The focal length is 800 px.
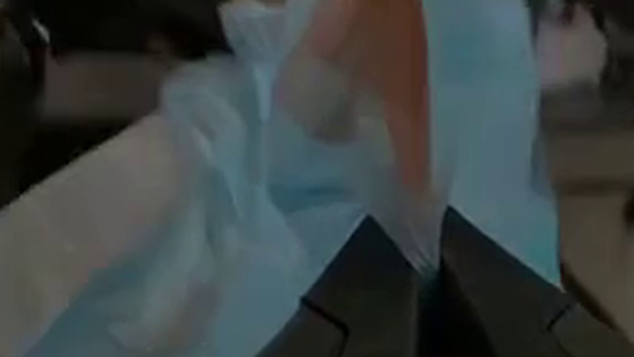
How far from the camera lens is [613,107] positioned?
2.702 m

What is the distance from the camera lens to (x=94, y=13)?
283mm

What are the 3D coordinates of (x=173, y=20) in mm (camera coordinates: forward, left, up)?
(280, 51, 56)

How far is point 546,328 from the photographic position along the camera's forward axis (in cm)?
7.0

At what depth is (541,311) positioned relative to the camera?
0.241 ft

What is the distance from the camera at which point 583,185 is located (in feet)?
9.664

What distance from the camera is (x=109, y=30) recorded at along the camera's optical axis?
28.8cm

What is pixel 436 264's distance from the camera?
0.284 feet

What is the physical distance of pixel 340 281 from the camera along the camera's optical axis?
3.18 inches

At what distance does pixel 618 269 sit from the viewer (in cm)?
248.1
